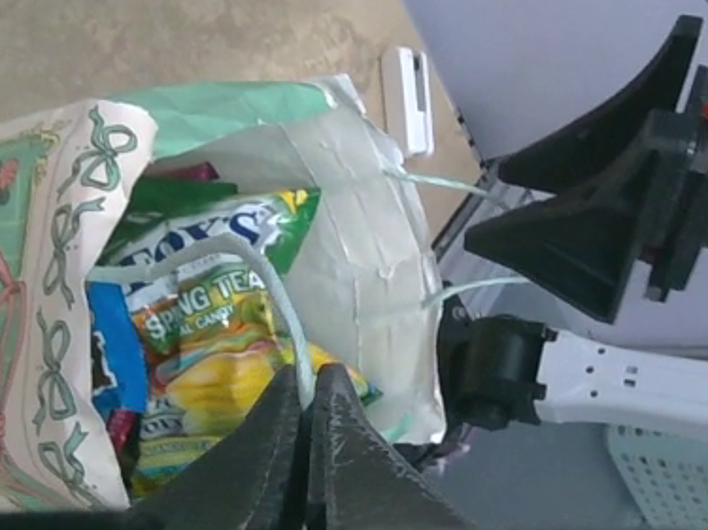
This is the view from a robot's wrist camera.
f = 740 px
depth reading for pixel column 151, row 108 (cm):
24.3
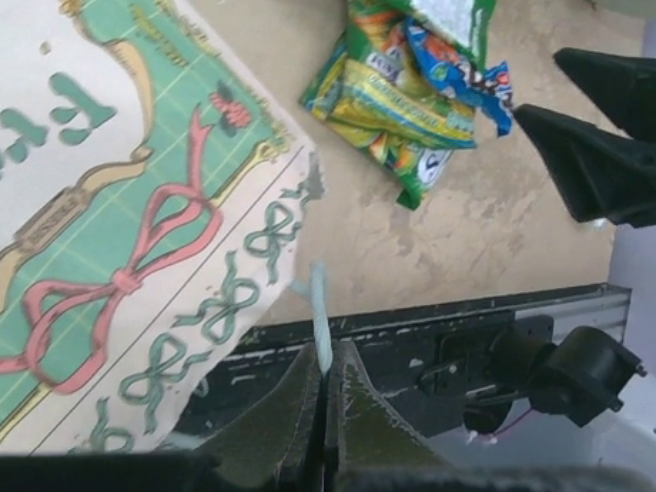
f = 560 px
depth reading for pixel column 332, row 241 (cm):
47.6
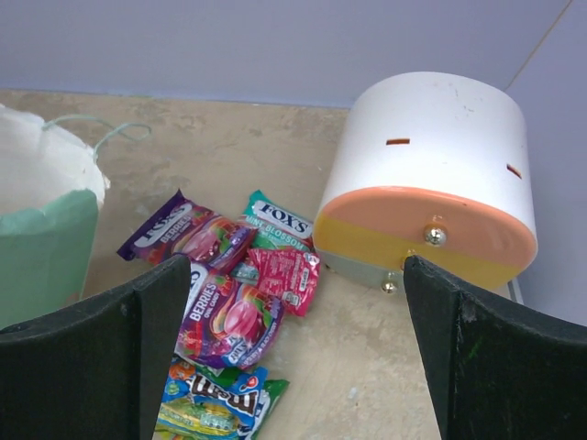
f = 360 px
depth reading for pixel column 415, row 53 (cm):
60.7
